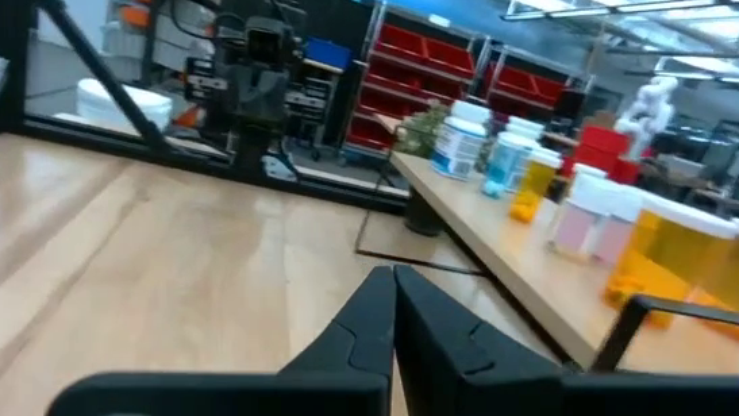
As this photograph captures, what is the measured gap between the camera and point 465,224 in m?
0.344

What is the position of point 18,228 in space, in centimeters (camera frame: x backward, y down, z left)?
(-40.8, 2.0, 34.5)

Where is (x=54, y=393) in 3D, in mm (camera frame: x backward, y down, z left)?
(-261, 116, 197)

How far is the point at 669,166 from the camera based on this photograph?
129.31 inches

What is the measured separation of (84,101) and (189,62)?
1.951 meters

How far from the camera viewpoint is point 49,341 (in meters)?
0.296

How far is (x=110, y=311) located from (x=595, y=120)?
377.3cm

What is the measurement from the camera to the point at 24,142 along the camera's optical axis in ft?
2.005

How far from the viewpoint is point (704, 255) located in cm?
24.5

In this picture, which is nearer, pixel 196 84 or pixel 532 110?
pixel 196 84

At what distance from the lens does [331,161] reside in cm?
424.6

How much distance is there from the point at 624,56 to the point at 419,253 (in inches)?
215.25

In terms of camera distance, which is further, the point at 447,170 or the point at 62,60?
the point at 62,60

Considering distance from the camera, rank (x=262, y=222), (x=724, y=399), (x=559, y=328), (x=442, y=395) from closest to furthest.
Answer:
1. (x=724, y=399)
2. (x=442, y=395)
3. (x=559, y=328)
4. (x=262, y=222)

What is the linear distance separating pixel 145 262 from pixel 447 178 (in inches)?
12.94

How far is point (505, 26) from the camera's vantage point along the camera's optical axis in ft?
16.119

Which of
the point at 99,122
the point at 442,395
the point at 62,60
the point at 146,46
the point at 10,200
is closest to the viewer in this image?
the point at 442,395

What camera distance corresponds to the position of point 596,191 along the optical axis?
0.325 metres

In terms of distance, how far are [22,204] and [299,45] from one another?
377 mm

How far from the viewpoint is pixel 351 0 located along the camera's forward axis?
163.36 inches

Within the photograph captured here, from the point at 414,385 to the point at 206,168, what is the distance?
68.6cm

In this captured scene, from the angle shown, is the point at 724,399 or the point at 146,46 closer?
the point at 724,399

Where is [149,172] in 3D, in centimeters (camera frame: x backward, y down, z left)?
(-64.9, -5.5, 33.6)
